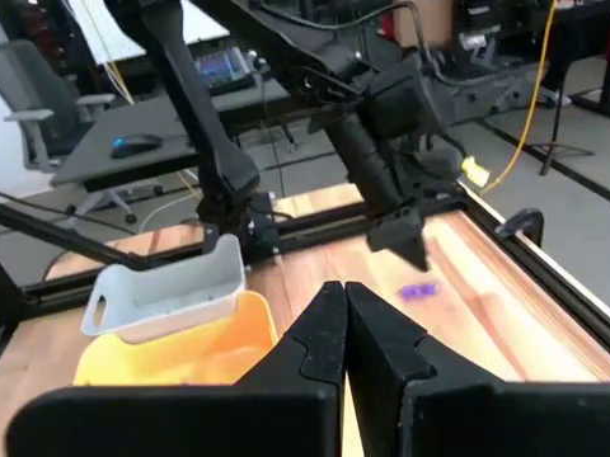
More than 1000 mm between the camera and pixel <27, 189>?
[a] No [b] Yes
[b] Yes
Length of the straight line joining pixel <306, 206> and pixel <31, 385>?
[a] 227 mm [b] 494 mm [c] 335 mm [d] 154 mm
[b] 494 mm
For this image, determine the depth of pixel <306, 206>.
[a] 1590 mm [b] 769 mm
[b] 769 mm
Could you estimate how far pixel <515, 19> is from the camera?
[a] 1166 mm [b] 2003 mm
[b] 2003 mm
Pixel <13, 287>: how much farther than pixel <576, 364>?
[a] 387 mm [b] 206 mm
[b] 206 mm
